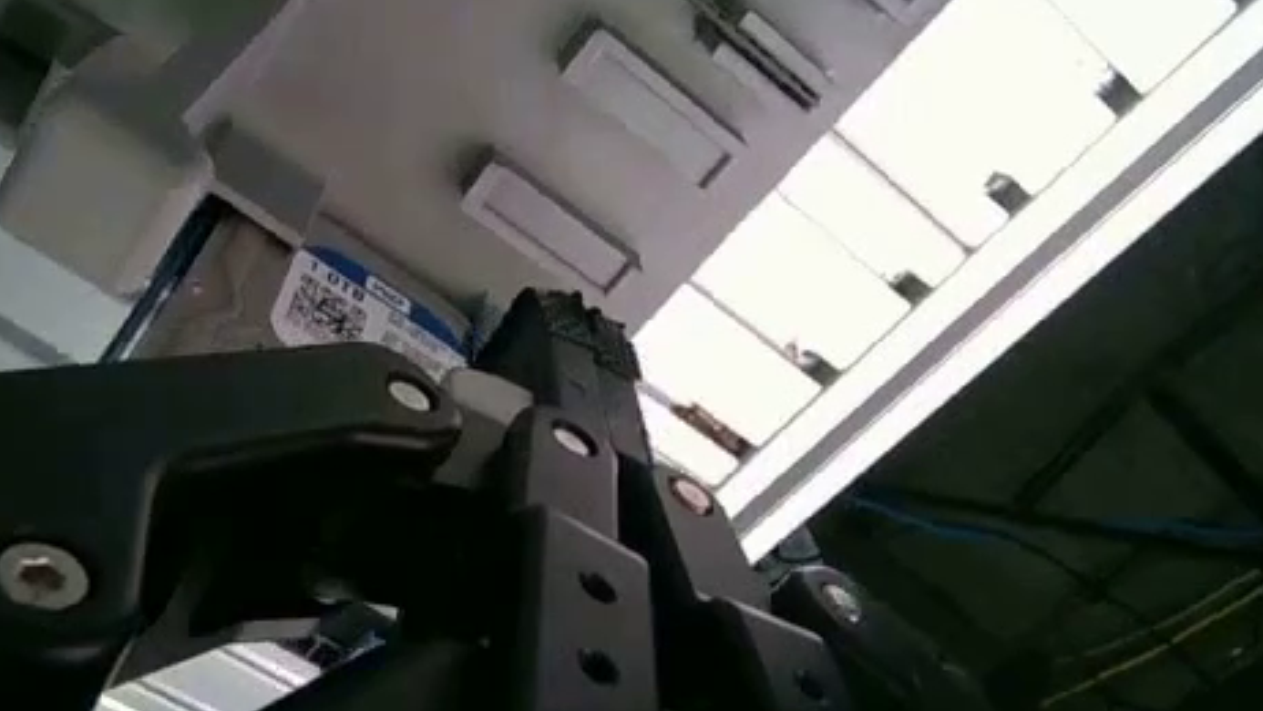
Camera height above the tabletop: 12.3 in
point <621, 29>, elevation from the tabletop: 0.0 in
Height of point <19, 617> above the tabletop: 10.4 in
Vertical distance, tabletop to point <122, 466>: 9.7 in
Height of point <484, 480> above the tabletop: 8.7 in
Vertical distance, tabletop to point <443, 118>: 0.0 in
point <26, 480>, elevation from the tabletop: 9.9 in
